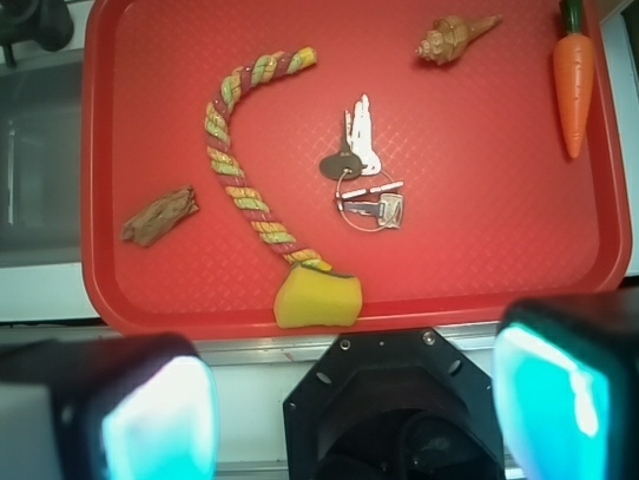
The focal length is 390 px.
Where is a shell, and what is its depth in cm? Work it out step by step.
Position in the image: (454, 39)
Edges: (443, 18), (468, 47)
Span in the image = sqrt((468 - 443)**2 + (47 - 18)**2) = 38 px
Real span ~ 2.8 cm
Distance from the camera = focal length * real span / span in the image = 390 * 2.8 / 38 = 28.7 cm
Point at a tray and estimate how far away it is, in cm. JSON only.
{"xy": [129, 284], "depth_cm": 28.8}
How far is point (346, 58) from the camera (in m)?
0.304
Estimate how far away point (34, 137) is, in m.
0.302
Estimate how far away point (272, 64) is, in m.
0.293
